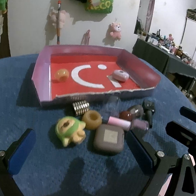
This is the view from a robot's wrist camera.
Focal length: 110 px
* **the pale pink oval case located at 120,75 distance to camera (metres):** 0.319
* **the metal spring located at 80,107 depth (metres):** 0.197
* **camera depth of the grey-mauve square case located at 109,139 (metres):** 0.163
* **sensor-to-red floor located at 64,88 distance (metres):** 0.258
* **nearer the camera, the dark cluttered table located at 161,58 or the green-and-yellow toy located at 69,131:** green-and-yellow toy
